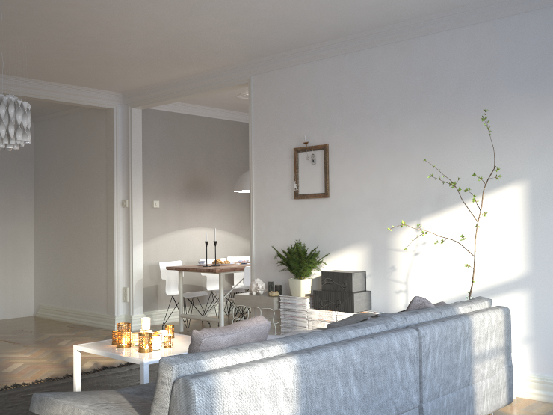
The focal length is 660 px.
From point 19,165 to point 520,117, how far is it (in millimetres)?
6791

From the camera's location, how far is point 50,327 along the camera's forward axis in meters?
7.99

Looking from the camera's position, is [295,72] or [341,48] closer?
[341,48]

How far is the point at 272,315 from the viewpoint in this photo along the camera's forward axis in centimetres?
624

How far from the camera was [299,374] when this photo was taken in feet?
8.67

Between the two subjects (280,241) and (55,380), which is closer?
(55,380)

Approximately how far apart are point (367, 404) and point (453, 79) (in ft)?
9.48

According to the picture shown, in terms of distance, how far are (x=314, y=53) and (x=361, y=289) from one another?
2.11 m

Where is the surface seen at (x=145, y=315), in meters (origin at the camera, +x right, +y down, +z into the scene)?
(-1.56, 1.29, 7.87)

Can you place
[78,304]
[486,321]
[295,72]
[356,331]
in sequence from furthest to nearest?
[78,304] → [295,72] → [486,321] → [356,331]

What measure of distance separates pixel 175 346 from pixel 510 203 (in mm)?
2526

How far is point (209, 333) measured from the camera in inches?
104

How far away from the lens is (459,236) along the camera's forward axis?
4960 millimetres

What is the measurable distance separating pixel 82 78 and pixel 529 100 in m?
4.54

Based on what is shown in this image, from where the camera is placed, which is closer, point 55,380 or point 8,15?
point 8,15

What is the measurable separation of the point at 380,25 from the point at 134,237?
398 cm

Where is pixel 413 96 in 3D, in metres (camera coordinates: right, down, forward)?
(1.08, -0.87, 5.24)

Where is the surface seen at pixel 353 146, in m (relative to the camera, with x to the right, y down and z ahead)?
(0.65, -0.51, 5.62)

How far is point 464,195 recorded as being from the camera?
4.94 metres

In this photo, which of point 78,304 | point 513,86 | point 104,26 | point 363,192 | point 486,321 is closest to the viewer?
point 486,321

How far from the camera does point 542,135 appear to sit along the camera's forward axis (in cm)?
455

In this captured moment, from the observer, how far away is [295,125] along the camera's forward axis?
607cm

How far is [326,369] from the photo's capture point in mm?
2772
